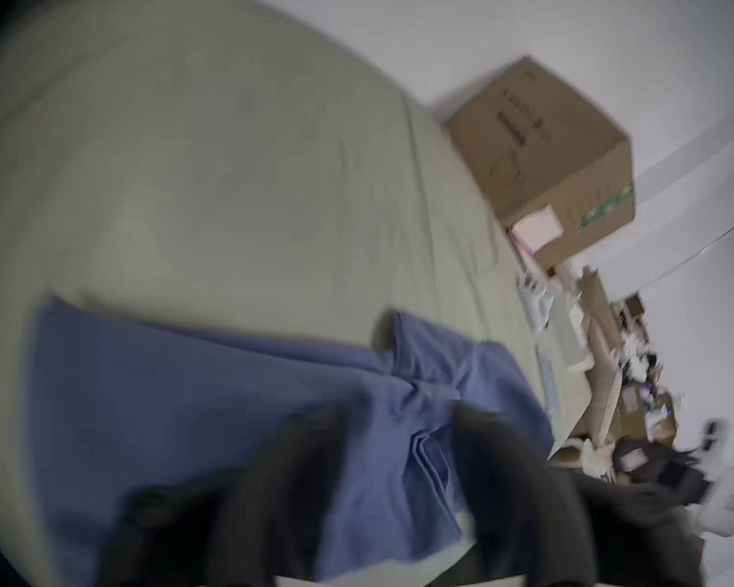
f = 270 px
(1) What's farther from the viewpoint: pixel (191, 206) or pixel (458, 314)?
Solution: Pixel (458, 314)
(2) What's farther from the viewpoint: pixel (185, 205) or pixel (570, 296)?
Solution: Pixel (570, 296)
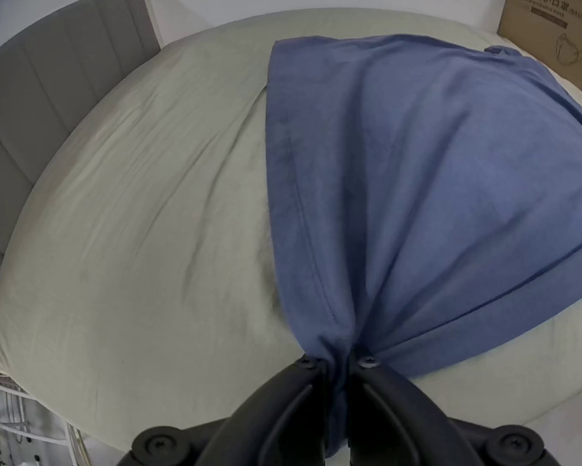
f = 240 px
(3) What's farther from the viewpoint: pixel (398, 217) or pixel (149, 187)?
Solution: Pixel (149, 187)
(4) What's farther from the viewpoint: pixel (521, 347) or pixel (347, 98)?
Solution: Pixel (347, 98)
